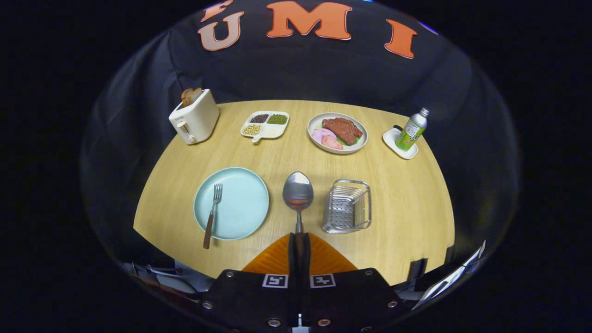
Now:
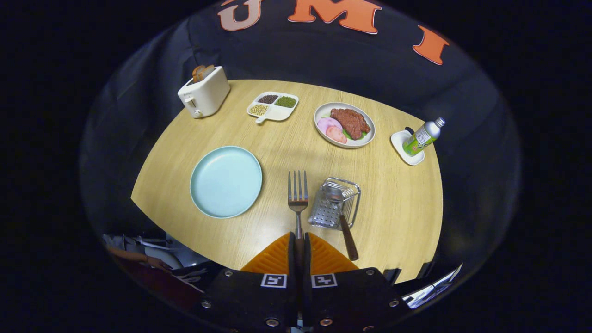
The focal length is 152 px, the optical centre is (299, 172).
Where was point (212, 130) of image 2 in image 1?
[208, 154]
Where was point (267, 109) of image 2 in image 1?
[260, 129]
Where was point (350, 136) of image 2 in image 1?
[345, 142]
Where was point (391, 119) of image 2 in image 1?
[379, 120]
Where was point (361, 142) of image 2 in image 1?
[356, 146]
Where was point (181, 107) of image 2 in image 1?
[173, 134]
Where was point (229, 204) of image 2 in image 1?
[238, 224]
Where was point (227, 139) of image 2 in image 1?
[226, 161]
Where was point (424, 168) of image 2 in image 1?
[420, 160]
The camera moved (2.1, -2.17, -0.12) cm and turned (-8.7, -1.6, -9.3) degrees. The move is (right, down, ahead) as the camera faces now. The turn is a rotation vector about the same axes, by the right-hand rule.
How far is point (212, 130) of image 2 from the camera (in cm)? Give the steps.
Same point in image 1: (208, 154)
Lens distortion: too large to triangulate
Estimated depth ≈ 42.6 cm
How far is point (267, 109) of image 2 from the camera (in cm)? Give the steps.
Same point in image 1: (260, 129)
Lens distortion: too large to triangulate
Estimated depth ≈ 44.8 cm
